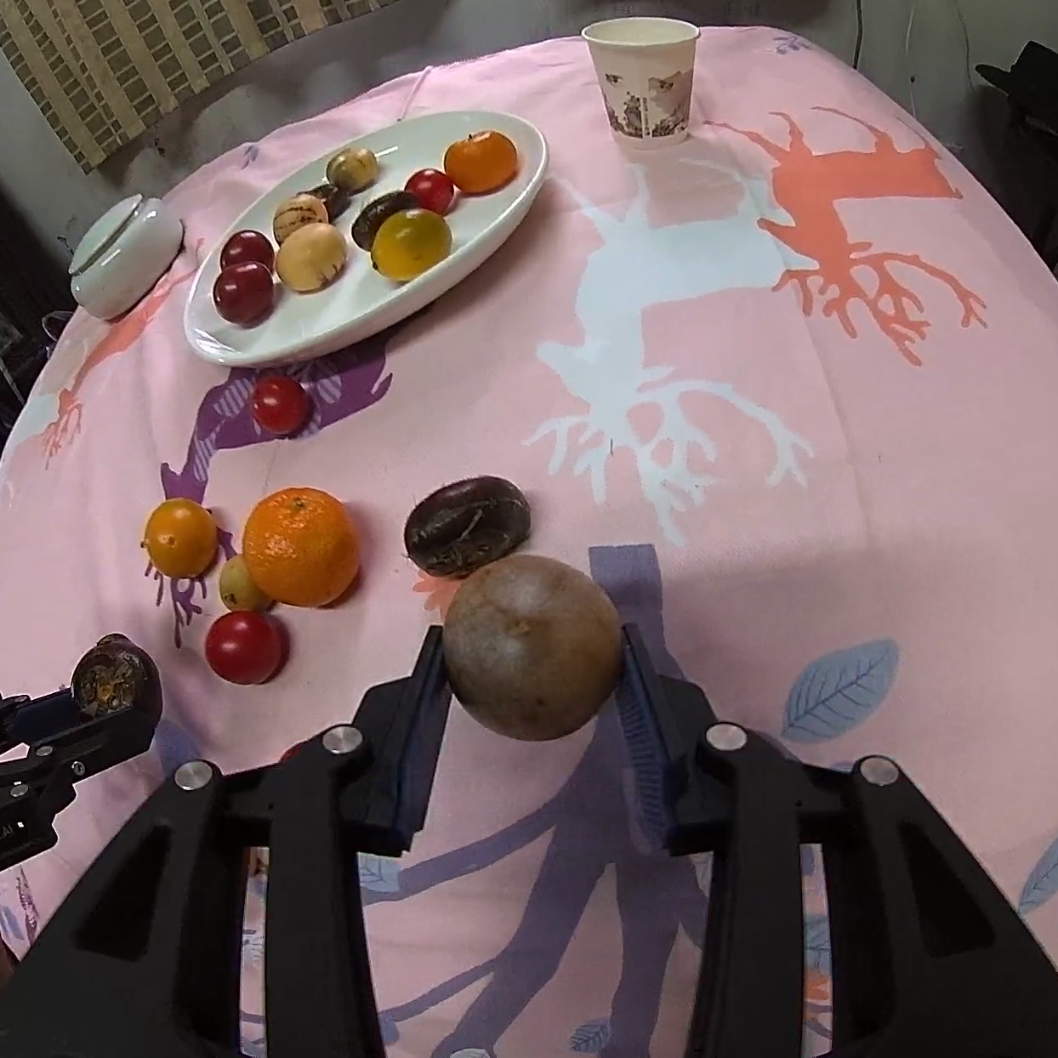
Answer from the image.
If the brownish-green round fruit near (531, 634) and the cherry tomato near (243, 645) swapped places, on which side of the cherry tomato near (243, 645) would the brownish-green round fruit near (531, 634) then be in the image, right or left?
Answer:
Left.
Suppose someone exchanges the positions of the cherry tomato near (243, 645) and the brownish-green round fruit near (531, 634); where would the cherry tomato near (243, 645) sit relative to the brownish-green round fruit near (531, 634) in the photo, left or right?
Answer:
Right.
Once the picture is rotated 180 degrees, which would have the larger top-origin y pixel value, the brownish-green round fruit near (531, 634) or the paper cup?
Answer:
The paper cup.
